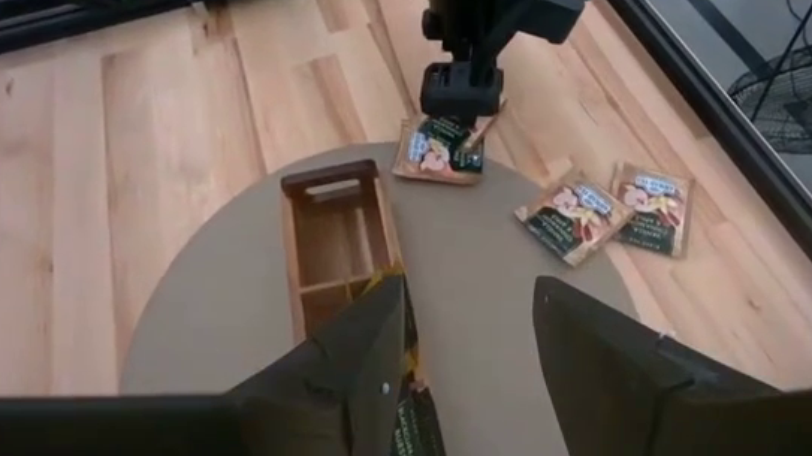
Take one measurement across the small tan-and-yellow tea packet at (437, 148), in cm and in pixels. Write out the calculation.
Physical size ≈ 7.3 cm
Edges: (400, 144), (483, 155)
Size in pixels = sqrt((483 - 400)^2 + (155 - 144)^2) = 84 px
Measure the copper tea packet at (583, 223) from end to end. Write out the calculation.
Physical size ≈ 6.3 cm
Edges: (548, 188), (603, 243)
Size in pixels = sqrt((603 - 548)^2 + (243 - 188)^2) = 78 px
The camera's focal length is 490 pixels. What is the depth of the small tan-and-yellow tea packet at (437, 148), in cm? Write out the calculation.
Distance = focal length * physical size / size in pixels = 490 * 7.3 / 84 = 42.6 cm
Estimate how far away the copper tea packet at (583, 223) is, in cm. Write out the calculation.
Distance = focal length * physical size / size in pixels = 490 * 6.3 / 78 = 39.6 cm
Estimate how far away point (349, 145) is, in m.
0.436
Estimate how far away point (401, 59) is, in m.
0.484
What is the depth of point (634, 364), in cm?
6.6
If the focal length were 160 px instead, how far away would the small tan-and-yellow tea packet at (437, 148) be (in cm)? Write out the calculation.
Distance = focal length * physical size / size in pixels = 160 * 7.3 / 84 = 13.9 cm
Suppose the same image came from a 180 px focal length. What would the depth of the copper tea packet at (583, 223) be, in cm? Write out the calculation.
Distance = focal length * physical size / size in pixels = 180 * 6.3 / 78 = 14.5 cm
